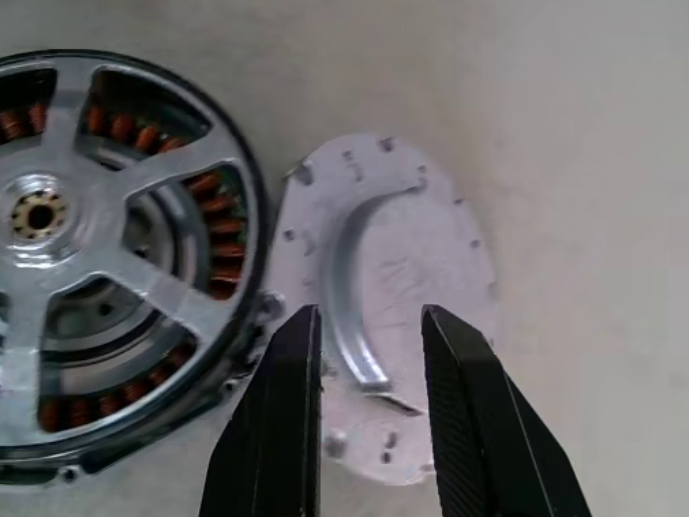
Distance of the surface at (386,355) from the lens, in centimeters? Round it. around 14 cm
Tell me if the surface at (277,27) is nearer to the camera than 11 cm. nope
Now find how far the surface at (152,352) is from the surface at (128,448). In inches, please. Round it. around 1 in
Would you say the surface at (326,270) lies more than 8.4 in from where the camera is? nope
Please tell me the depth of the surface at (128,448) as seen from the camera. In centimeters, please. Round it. around 12 cm
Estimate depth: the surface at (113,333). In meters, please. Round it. around 0.12 m
